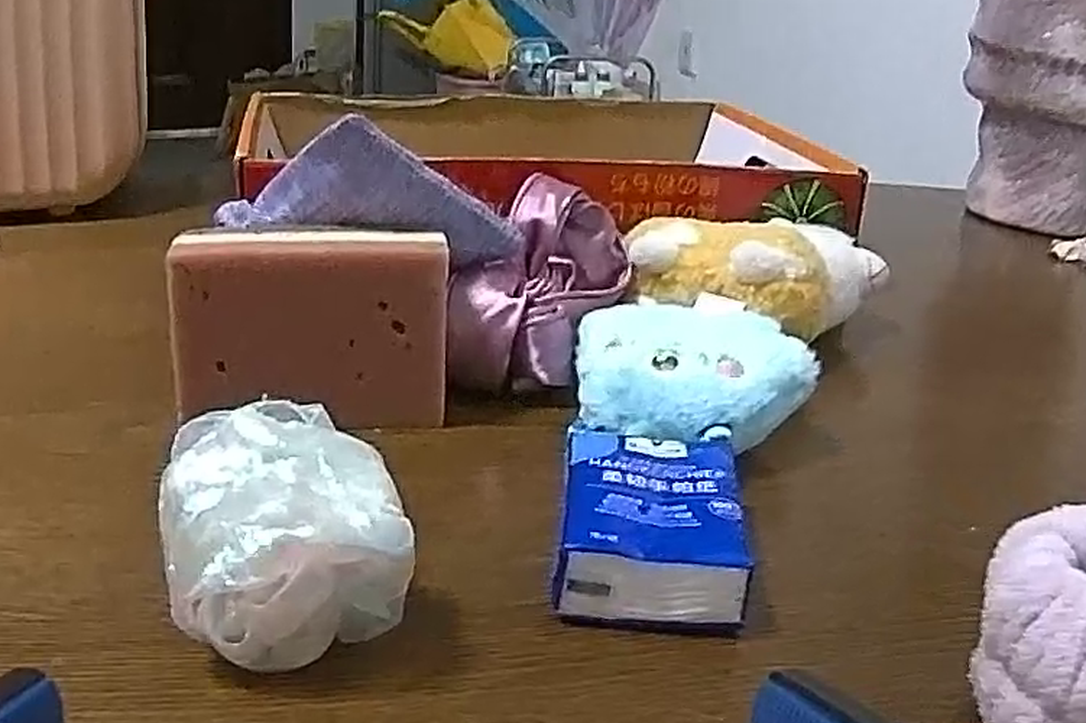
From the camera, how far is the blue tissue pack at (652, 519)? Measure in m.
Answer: 0.298 metres.
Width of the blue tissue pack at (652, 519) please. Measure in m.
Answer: 0.052 metres.
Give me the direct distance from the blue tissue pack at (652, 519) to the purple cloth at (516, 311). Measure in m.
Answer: 0.133 metres.
